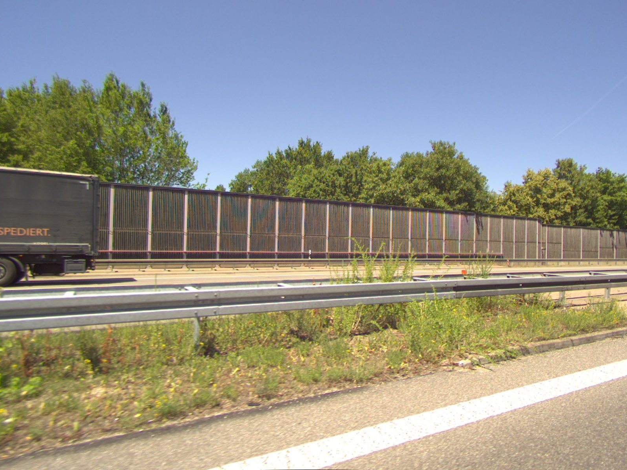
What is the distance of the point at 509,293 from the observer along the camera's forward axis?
27.9 feet

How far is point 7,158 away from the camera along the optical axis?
64.5 ft

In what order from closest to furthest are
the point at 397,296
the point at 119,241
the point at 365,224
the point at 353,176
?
the point at 397,296
the point at 119,241
the point at 365,224
the point at 353,176

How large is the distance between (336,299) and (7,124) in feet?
80.0

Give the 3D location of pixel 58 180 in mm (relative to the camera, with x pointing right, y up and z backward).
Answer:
(-9224, 1877, -13964)

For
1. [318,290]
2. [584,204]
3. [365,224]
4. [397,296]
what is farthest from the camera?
[584,204]

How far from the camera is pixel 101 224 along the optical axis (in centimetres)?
1457

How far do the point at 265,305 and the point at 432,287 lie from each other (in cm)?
278

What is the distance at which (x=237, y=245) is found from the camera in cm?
2497

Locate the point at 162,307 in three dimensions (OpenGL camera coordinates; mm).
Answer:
(-1679, -780, -4299)

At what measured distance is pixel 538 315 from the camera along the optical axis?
5924 mm

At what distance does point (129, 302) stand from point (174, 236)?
19947 mm

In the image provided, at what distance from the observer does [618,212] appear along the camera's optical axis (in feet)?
166

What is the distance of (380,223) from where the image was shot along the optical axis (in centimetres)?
3076

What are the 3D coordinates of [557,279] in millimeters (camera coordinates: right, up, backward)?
(5102, -905, -8051)

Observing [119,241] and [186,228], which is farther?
[186,228]

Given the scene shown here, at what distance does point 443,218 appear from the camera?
34256 millimetres

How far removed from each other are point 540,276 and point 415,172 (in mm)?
30652

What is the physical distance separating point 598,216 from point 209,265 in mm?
49171

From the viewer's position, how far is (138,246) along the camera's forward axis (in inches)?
595

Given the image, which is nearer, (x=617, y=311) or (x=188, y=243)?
(x=617, y=311)

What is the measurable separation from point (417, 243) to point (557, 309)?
25706mm

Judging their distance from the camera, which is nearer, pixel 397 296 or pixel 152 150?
pixel 397 296
